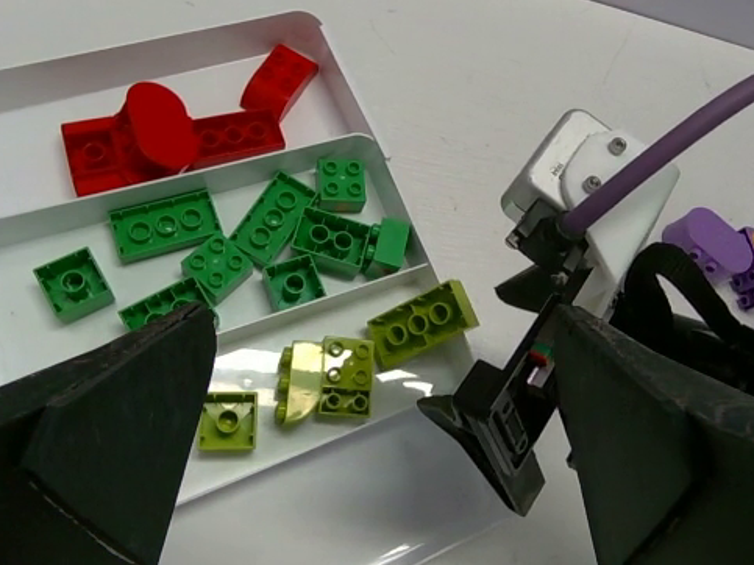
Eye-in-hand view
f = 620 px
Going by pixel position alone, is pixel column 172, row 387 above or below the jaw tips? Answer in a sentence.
Pixel column 172, row 387 appears below the jaw tips in the image.
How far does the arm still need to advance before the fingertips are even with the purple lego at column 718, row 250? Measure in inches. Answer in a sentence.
Depth-wise, along the approach, the purple lego at column 718, row 250 lies in front of the fingers by 8.7 inches.
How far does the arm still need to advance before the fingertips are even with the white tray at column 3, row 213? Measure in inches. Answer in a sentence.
Depth-wise, along the approach, the white tray at column 3, row 213 lies in front of the fingers by 6.8 inches.
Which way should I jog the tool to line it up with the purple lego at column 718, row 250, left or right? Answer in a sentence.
Relative to the gripper, the purple lego at column 718, row 250 is on the right.
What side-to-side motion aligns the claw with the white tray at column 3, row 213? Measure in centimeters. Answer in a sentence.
The left/right displacement of the white tray at column 3, row 213 relative to the tool tip is 24.5 centimeters left.
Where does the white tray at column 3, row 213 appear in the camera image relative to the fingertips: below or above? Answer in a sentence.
In the camera image, the white tray at column 3, row 213 is above the fingertips.
